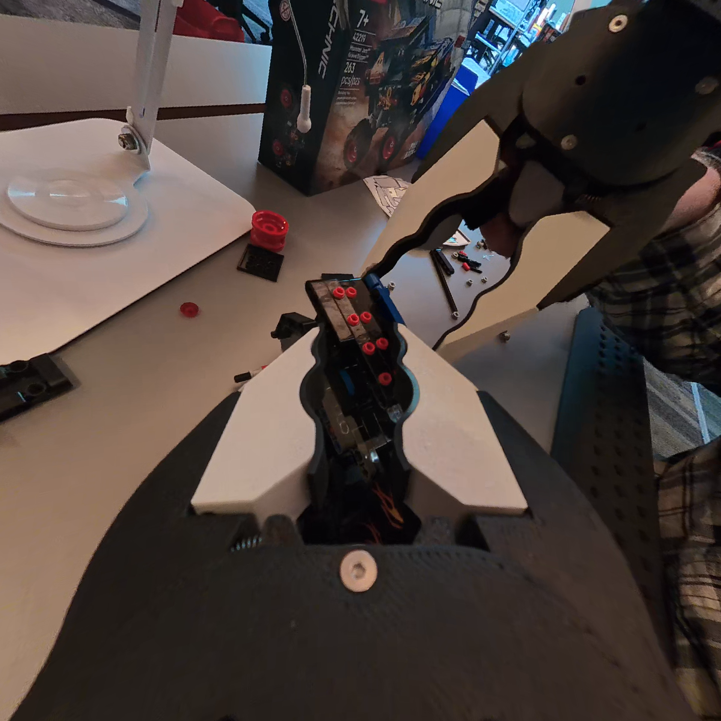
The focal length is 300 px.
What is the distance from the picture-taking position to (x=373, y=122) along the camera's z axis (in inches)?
13.07

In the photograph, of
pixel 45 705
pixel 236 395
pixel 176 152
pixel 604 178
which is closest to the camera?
pixel 45 705

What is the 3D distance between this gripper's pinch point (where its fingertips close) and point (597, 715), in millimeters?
132

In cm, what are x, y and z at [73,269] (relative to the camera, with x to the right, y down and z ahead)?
(-18.2, -5.8, 19.2)

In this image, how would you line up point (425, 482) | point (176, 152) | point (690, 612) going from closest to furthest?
point (425, 482), point (690, 612), point (176, 152)

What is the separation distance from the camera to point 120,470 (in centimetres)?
15.2

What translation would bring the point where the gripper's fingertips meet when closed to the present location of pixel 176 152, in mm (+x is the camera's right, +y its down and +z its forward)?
(-178, -185, 140)

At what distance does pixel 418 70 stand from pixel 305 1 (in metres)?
0.149

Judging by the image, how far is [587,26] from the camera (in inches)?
4.72

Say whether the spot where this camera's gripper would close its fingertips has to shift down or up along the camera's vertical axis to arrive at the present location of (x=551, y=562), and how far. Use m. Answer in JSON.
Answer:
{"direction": "down", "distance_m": 0.051}

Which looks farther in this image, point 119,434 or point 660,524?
point 660,524

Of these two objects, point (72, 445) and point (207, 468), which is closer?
point (207, 468)

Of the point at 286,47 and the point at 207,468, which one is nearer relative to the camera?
the point at 207,468

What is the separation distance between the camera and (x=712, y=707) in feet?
0.570

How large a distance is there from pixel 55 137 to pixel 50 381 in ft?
0.733

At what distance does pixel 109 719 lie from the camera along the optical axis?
36 mm

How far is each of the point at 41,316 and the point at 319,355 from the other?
6.87 inches

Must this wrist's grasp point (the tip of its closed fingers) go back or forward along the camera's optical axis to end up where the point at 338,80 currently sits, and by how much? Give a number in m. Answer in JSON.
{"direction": "forward", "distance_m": 0.102}

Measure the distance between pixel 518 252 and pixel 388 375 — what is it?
8.2 centimetres

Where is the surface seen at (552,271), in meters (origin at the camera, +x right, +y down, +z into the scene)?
(0.085, -0.039, 0.134)

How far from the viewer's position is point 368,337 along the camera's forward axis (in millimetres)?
142

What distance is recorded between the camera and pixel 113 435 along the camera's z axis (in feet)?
0.520

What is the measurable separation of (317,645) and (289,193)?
0.367 meters

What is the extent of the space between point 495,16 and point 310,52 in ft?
20.263

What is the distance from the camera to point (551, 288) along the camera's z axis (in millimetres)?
134

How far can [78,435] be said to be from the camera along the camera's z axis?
15.3 cm

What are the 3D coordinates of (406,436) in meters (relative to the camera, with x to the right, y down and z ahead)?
(0.012, 0.020, 0.078)
